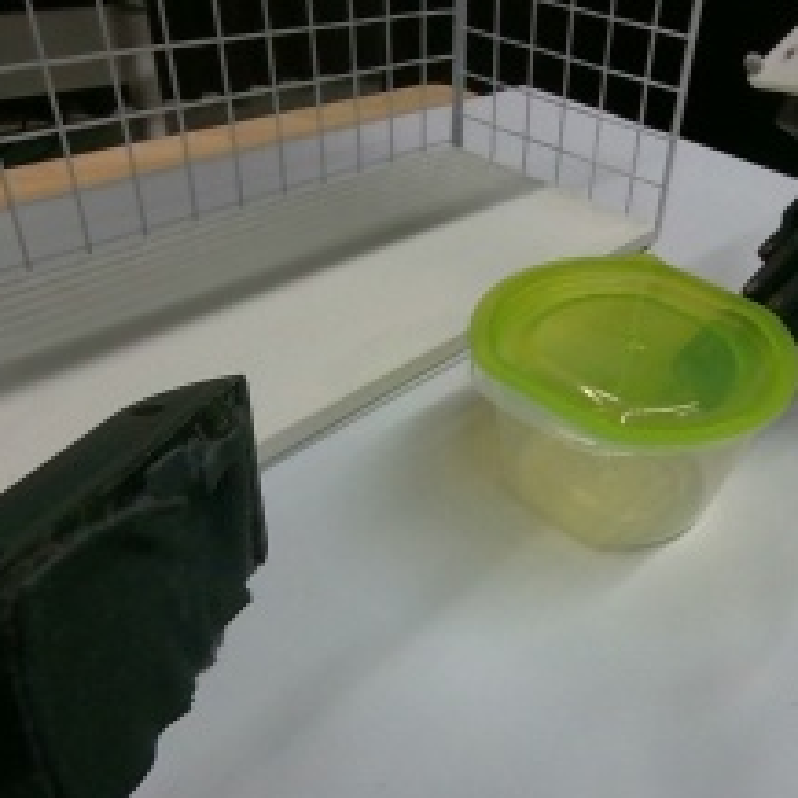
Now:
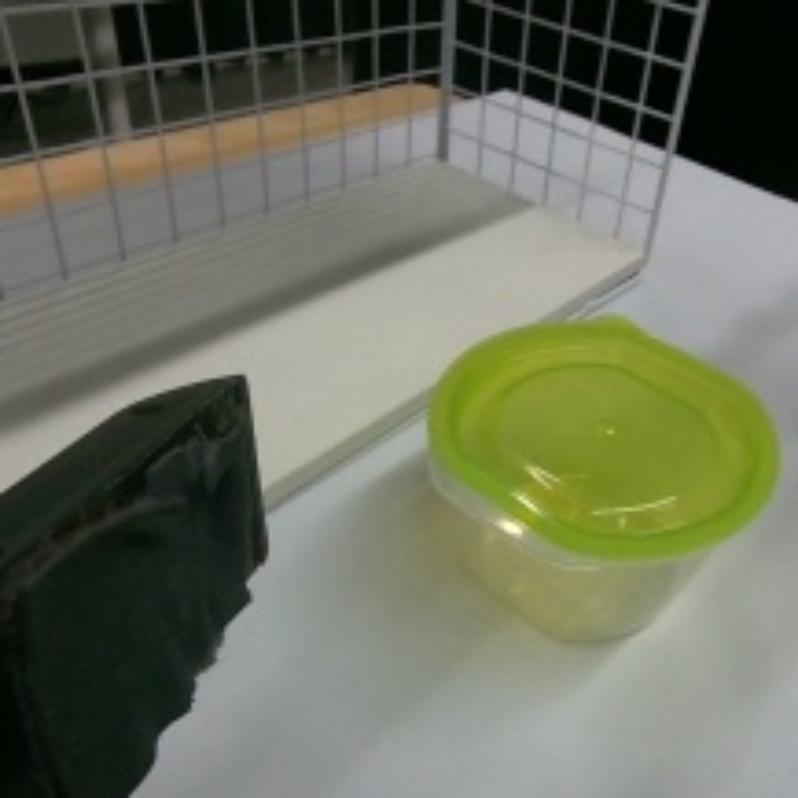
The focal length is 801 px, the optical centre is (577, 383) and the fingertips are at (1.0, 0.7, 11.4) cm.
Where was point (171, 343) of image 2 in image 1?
[193, 305]
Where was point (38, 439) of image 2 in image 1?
[61, 390]
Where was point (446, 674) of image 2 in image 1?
[484, 581]
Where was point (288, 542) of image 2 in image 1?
[322, 474]
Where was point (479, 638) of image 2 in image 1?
[516, 544]
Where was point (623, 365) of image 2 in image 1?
[649, 295]
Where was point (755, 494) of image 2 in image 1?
[779, 392]
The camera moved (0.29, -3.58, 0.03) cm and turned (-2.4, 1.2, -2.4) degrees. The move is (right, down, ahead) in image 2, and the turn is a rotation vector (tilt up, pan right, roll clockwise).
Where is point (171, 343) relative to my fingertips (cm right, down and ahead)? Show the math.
In image 1: (193, 305)
Lens distortion: small
Without the rotation = (193, 305) rotated by (2.4, -1.2, 2.4) degrees = (174, 253)
Disparity in y = 253 - 343 = -90 px
Pixels from centre = 253 - 383 = -130 px
Depth = (focal length * move down - pixels from centre * move ahead) / disparity = (801 * (-3.58) - (-130) * 0.03) / (-90) = (-2867.58 - (-3.9)) / (-90) = -2863.68 / (-90) = 31.8 cm
Right of the camera = (x - centre x) * depth / focal length = (171 - 577) * 31.8 / 801 = -16.1 cm
Down from the camera = (y - centre y) * depth / focal length = (343 - 383) * 31.8 / 801 = -1.6 cm
Offset = (right, down, depth) - fingertips = (-16.1, -1.6, 31.8) - (1.0, 0.7, 11.4) = (-17.1, -2.3, 20.4) cm
Between the fingers? no
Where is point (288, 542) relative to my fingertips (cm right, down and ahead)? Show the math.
In image 1: (322, 474)
Lens distortion: small
Without the rotation = (322, 474) rotated by (2.4, -1.2, 2.4) degrees = (301, 430)
Disparity in y = 430 - 542 = -112 px
Pixels from centre = 430 - 383 = 47 px
Depth = (focal length * move down - pixels from centre * move ahead) / disparity = (801 * (-3.58) - 47 * 0.03) / (-112) = (-2867.58 - 1.41) / (-112) = -2868.99 / (-112) = 25.6 cm
Right of the camera = (x - centre x) * depth / focal length = (288 - 577) * 25.6 / 801 = -9.2 cm
Down from the camera = (y - centre y) * depth / focal length = (542 - 383) * 25.6 / 801 = 5.1 cm
Offset = (right, down, depth) - fingertips = (-9.2, 5.1, 25.6) - (1.0, 0.7, 11.4) = (-10.2, 4.4, 14.2) cm
Between the fingers? no
